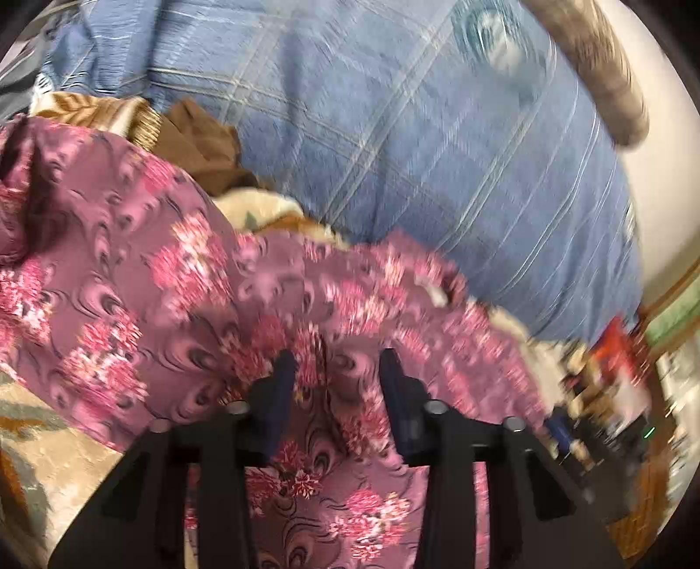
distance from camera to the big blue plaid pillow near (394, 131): 23.6 centimeters.
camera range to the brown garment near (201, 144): 18.1 centimeters.
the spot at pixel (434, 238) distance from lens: 31.4 centimeters.
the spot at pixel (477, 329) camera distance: 29.5 centimeters.
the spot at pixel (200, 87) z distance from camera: 17.9 centimeters.
